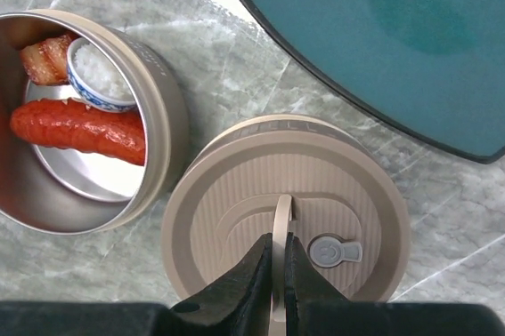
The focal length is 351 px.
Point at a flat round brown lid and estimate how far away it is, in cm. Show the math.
Pixel: (339, 201)
Edge pixels: (166, 204), (407, 208)
Span in the image = √((407 - 166)² + (208 - 204)²) = 241 px
True span ≈ 10.7 cm
Distance = focal length × true span / span in the image = 351 × 10.7 / 241 = 15.6 cm
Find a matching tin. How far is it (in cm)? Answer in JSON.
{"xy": [151, 122], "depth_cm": 17.0}
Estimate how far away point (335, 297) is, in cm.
8.0
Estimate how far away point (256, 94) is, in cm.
21.2
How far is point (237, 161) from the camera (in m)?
0.154
